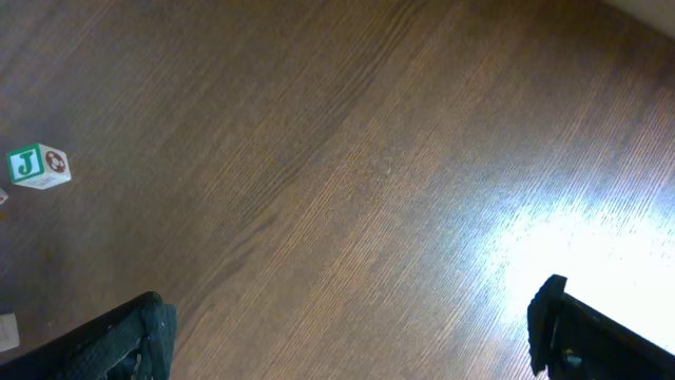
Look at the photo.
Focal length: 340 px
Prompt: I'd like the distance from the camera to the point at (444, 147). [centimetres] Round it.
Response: 33

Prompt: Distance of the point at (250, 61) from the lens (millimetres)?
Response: 348

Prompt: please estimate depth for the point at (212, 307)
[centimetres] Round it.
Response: 31

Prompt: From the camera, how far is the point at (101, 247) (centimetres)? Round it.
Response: 32

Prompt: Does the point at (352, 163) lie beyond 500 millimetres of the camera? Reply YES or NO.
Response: NO.

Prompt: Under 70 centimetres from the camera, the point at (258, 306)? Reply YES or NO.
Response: YES.

